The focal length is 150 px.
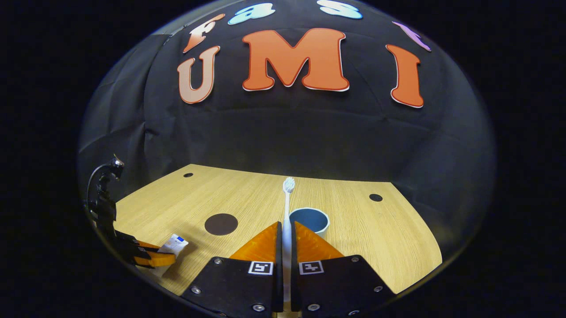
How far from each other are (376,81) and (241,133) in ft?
1.80

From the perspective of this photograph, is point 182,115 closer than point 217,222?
No

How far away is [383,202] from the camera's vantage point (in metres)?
0.38

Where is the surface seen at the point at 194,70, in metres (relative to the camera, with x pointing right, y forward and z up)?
(-0.408, 0.411, 0.481)

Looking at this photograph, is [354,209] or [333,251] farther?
[354,209]

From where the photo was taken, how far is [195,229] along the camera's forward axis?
0.897 feet

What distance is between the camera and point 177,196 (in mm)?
408

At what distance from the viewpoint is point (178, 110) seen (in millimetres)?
553

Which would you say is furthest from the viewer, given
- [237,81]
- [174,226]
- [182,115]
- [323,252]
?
[182,115]

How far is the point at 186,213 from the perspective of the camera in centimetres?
32.7

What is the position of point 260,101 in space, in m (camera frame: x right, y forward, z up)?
(-0.082, 0.455, 0.246)

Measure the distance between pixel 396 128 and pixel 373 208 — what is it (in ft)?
1.06

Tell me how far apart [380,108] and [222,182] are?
0.67 meters

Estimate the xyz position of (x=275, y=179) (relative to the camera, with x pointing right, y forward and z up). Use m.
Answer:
(-0.033, 0.567, -0.078)

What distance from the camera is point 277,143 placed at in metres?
0.54

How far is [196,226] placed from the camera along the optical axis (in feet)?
0.93

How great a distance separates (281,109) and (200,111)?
378 mm

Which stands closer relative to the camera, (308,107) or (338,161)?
(308,107)

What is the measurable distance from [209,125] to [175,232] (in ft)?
1.68

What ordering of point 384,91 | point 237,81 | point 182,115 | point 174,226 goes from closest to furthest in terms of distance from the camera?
point 174,226 < point 384,91 < point 237,81 < point 182,115

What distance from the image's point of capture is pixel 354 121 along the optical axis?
415 millimetres

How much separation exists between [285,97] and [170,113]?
676 mm

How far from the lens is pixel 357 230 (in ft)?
0.90
